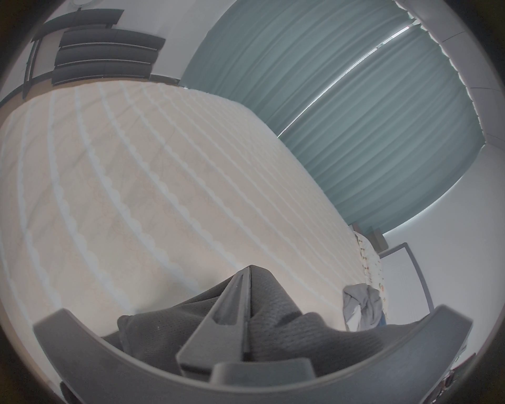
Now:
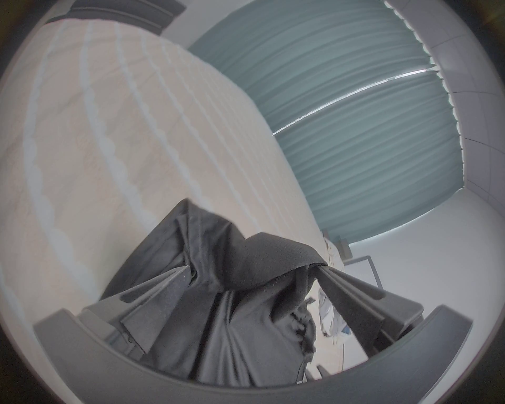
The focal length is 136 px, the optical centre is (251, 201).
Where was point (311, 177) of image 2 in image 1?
[327, 170]
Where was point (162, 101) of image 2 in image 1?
[145, 139]
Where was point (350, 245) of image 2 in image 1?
[384, 235]
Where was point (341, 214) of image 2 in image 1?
[368, 202]
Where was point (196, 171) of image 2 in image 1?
[173, 186]
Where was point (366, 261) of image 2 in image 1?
[403, 249]
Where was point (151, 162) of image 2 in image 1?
[136, 186]
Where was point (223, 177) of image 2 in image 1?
[202, 187]
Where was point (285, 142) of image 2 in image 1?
[293, 141]
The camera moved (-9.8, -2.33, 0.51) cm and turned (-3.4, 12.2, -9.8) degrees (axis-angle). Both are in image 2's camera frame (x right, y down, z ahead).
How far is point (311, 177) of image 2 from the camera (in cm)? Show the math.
Same point in image 1: (327, 170)
Lens distortion: too large to triangulate
Estimated depth ≈ 137.2 cm
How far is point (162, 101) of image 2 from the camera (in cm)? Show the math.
Same point in image 1: (145, 139)
Lens distortion: too large to triangulate
Estimated depth ≈ 16.3 cm
